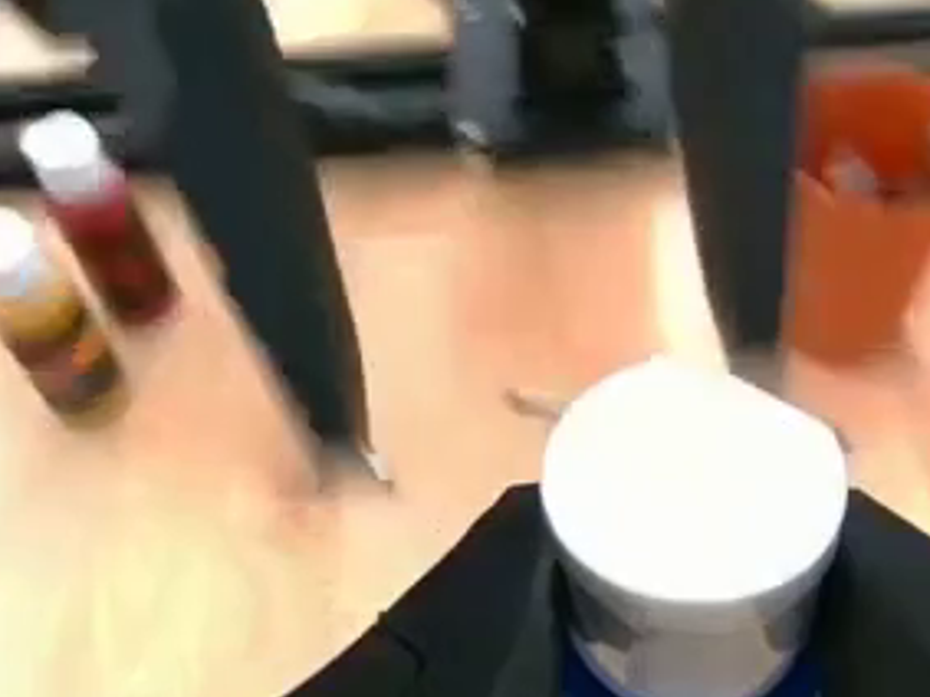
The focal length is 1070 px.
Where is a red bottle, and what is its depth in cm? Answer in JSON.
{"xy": [90, 198], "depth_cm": 43.2}
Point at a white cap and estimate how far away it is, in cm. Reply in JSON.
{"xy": [60, 143], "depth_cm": 42.2}
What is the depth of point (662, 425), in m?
0.100
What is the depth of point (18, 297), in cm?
39.8
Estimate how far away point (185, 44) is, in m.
0.107
